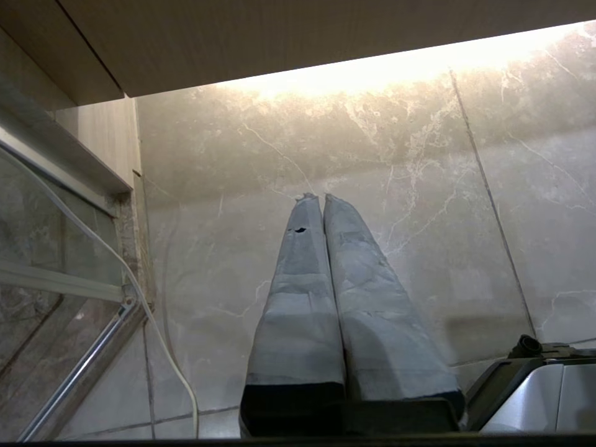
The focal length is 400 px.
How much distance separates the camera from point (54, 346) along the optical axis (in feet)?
1.73

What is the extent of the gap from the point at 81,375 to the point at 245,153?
1.287 ft

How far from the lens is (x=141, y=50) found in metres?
0.38

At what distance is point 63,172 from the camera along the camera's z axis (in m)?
0.45

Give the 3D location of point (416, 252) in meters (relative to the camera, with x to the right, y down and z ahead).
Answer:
(0.177, 0.044, 0.615)

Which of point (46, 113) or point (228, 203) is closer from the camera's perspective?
point (46, 113)

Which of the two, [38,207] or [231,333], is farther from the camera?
[231,333]

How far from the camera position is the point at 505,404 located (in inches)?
13.63

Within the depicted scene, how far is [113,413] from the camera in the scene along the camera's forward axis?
1.753ft

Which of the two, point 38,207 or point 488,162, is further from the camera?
point 488,162

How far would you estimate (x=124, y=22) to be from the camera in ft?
1.14

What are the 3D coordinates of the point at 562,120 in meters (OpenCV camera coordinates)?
(0.434, -0.169, 0.677)

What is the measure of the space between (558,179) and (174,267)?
2.020 ft

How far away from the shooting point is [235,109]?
66.0cm

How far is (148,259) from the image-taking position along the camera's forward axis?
0.59 meters

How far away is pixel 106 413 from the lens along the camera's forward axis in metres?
0.53

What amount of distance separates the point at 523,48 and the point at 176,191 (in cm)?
63.6

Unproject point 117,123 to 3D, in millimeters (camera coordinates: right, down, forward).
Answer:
(-254, -141, 556)

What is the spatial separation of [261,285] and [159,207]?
0.20 m

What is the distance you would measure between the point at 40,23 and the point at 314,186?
40.4 centimetres

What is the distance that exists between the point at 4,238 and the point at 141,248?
0.820 ft
